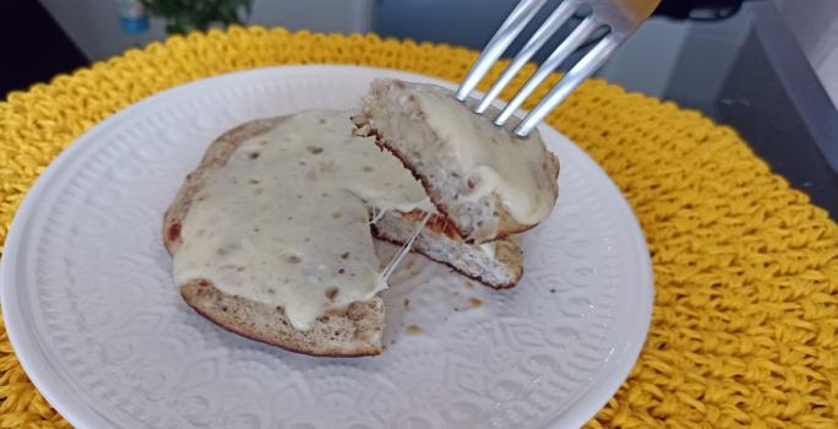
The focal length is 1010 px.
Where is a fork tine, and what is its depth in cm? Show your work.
Pixel: (549, 66)
Edge pixels: (495, 124), (593, 17)
Apparent size = sqrt((593 - 495)**2 + (124 - 17)**2) = 145 px
Real size ~ 4.5 cm
Depth = focal length * real size / apparent size = 1010 * 4.5 / 145 = 31.3 cm
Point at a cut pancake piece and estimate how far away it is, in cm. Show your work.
Pixel: (288, 233)
Edge pixels: (273, 343), (305, 113)
Apparent size = sqrt((305 - 273)**2 + (343 - 113)**2) = 232 px
Real size ~ 7.6 cm
Depth = focal length * real size / apparent size = 1010 * 7.6 / 232 = 33.1 cm
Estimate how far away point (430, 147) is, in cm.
31.3
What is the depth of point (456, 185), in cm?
31.4
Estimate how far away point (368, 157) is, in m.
0.36
